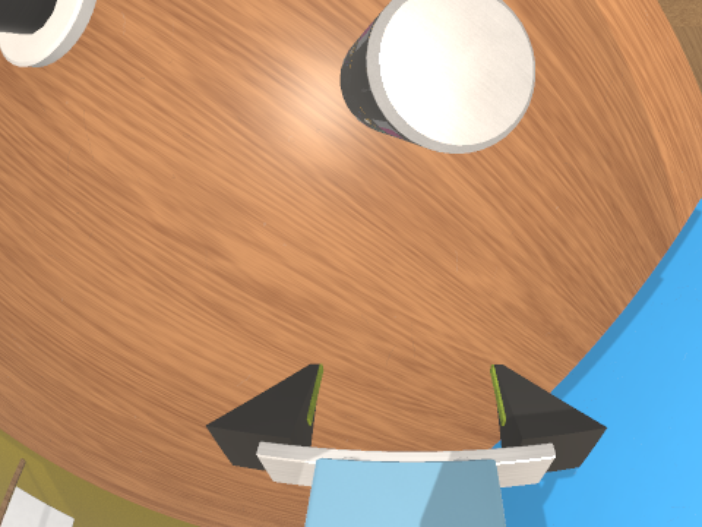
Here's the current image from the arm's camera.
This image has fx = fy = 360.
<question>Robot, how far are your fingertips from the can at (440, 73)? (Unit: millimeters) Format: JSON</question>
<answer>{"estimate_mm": 118}</answer>
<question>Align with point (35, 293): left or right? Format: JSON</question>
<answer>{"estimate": "left"}</answer>
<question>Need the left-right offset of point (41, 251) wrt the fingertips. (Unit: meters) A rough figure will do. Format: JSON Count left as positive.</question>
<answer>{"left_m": 0.29}</answer>
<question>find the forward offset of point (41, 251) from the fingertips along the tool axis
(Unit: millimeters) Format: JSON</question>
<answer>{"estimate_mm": 60}</answer>
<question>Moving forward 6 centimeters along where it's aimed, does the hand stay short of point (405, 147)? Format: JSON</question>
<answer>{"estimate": true}</answer>
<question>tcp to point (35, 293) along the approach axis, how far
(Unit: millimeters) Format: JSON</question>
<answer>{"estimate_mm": 49}</answer>
